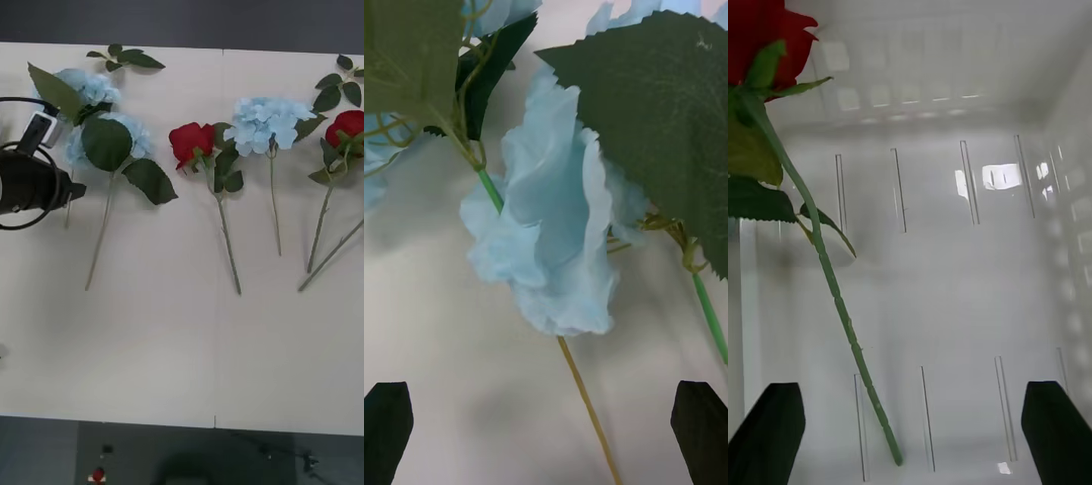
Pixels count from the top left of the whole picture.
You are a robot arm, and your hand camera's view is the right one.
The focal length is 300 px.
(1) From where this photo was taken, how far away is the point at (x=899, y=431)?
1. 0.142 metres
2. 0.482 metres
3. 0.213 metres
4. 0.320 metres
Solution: 3.
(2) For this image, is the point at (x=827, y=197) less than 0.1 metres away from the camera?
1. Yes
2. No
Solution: 2.
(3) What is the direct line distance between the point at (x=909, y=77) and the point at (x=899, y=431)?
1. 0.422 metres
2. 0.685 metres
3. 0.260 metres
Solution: 3.
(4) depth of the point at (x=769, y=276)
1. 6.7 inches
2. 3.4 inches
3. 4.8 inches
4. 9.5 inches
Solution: 4.
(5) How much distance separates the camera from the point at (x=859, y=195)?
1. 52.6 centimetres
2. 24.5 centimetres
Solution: 2.
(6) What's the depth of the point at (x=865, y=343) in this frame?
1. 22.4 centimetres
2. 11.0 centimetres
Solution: 1.
